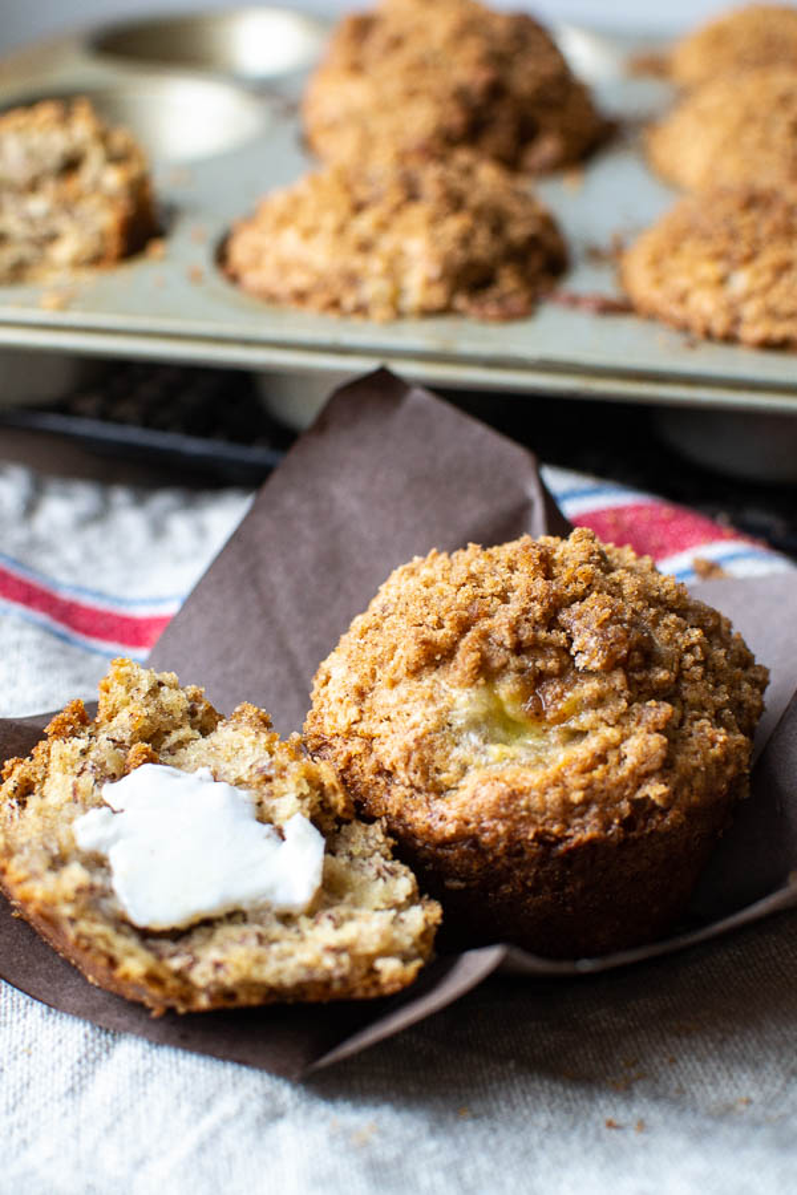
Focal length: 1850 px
**Depth of the white butter smear @ column 197, row 849 from the viewer? Give it in millimeters. Answer in a sentence.**
The white butter smear @ column 197, row 849 appears at a camera distance of 269 mm.

**I'd like the distance from the camera to the whole muffin @ column 545, row 736. Give it in millimeters. Answer in a sentence.**
From the lens, the whole muffin @ column 545, row 736 is about 286 mm away.

**How far do you reckon the white butter smear @ column 197, row 849 is from the baked muffin in tin @ column 400, row 240? Give it in millimeters. Answer in a sentence.**
The real-world distance between the white butter smear @ column 197, row 849 and the baked muffin in tin @ column 400, row 240 is approximately 223 mm.

**Any idea how far pixel column 539, row 104 is from the whole muffin @ column 545, row 736? Give it in millimeters. Answer in a sentence.**
The distance of pixel column 539, row 104 from the whole muffin @ column 545, row 736 is about 327 mm.

